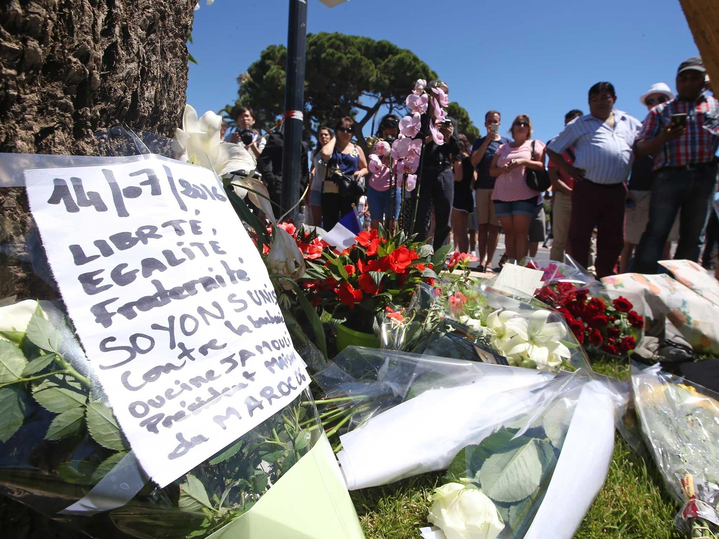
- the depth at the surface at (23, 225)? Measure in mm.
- 508 millimetres, roughly.
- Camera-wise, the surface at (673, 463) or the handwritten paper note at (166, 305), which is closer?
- The handwritten paper note at (166, 305) is closer.
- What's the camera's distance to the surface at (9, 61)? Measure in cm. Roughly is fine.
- 50 centimetres.
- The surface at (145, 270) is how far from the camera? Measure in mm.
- That's 504 millimetres.
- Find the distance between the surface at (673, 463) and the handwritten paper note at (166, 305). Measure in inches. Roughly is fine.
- Roughly 26 inches in a straight line.
